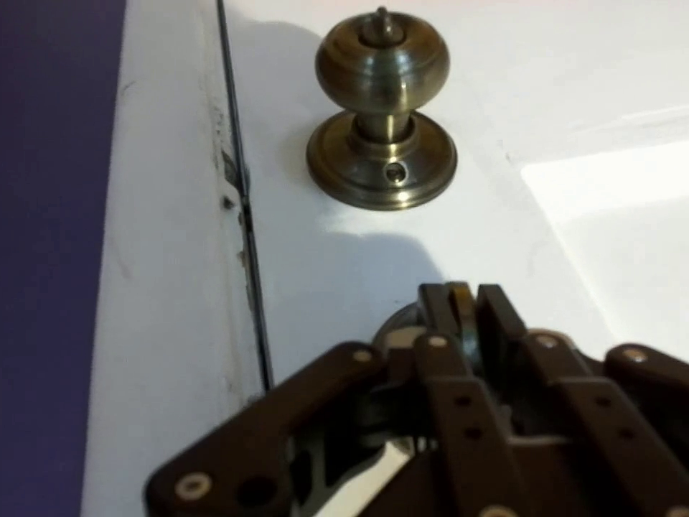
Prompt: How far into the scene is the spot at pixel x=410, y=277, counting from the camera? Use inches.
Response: about 8.0 in

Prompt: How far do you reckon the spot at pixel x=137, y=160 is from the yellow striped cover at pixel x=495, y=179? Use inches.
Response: There isn't a yellow striped cover in this view.

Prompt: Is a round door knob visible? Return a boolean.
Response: true

